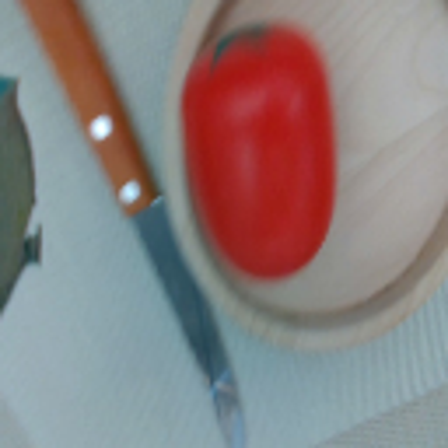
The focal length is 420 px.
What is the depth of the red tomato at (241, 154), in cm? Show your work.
True span ≈ 5.1 cm
Edges: (186, 158), (329, 148)
Span in the image = √((329 - 186)² + (158 - 148)²) = 143 px
Distance from the camera = focal length · true span / span in the image = 420 · 5.1 / 143 = 15.0 cm
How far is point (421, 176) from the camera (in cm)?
17.4
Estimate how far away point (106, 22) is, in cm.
16.7
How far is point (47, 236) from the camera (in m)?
0.20
